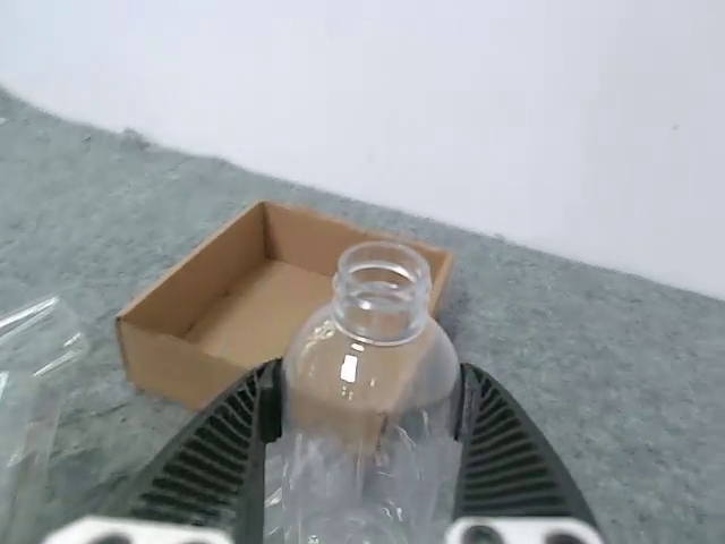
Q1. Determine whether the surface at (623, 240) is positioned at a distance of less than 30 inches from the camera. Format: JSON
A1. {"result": true}

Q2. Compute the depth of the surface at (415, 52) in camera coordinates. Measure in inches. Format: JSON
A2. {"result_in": 17.6}

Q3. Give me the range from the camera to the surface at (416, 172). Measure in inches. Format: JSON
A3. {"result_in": 19.7}

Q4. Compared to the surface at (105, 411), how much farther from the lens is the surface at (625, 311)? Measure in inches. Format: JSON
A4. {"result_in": 5.8}

